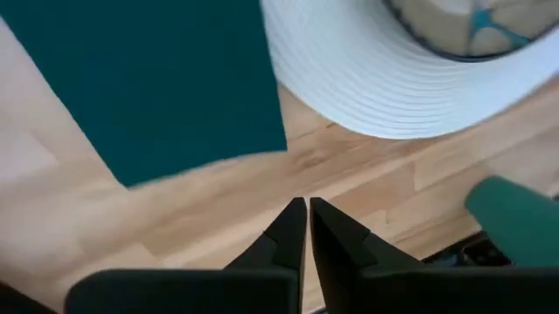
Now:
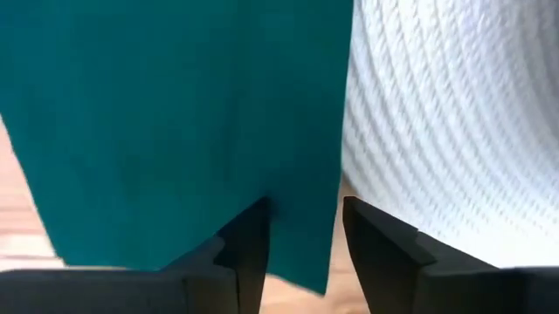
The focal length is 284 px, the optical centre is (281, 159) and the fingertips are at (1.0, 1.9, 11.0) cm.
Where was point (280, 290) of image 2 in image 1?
[258, 162]
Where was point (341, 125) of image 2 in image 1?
[268, 54]
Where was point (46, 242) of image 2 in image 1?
[108, 179]
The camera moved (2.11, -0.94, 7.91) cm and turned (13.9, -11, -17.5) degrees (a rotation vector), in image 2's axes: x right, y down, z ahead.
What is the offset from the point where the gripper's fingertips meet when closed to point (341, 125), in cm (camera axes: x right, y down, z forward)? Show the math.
Same point in image 1: (268, 54)
Lens distortion: small
Without the rotation = (268, 54) rotated by (-13.9, 11, 17.5) degrees = (342, 134)
Parallax in y = 134 - 125 = 9 px, too small to triangulate
Estimated depth ≈ 10.1 cm
Right of the camera = (x - centre x) · depth / focal length = (341 - 281) · 10.1 / 284 = 2.1 cm
Down from the camera = (y - centre y) · depth / focal length = (125 - 159) · 10.1 / 284 = -1.2 cm
From the fingertips = (right, down, depth) - fingertips = (2.1, -1.2, 10.1) - (1.0, 1.9, 11.0) = (1.1, -3.1, -0.9) cm
Between the fingers? no
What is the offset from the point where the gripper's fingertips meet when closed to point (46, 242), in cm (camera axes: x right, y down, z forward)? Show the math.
Same point in image 1: (108, 179)
Lens distortion: small
Without the rotation = (108, 179) rotated by (-13.9, 11, 17.5) degrees = (164, 202)
Parallax in x = 164 - 46 = 118 px
Pixels from centre = 164 - 281 = -117 px
Depth = (focal length · move right - pixels from centre · move ahead) / parallax = (284 · 2.11 - (-117) · 7.91) / 118 = (599.24 - (-925.47)) / 118 = 1524.71 / 118 = 12.9 cm
Right of the camera = (x - centre x) · depth / focal length = (46 - 281) · 12.9 / 284 = -10.7 cm
Down from the camera = (y - centre y) · depth / focal length = (242 - 159) · 12.9 / 284 = 3.8 cm
From the fingertips = (right, down, depth) - fingertips = (-10.7, 3.8, 12.9) - (1.0, 1.9, 11.0) = (-11.7, 1.9, 1.9) cm
Between the fingers? no
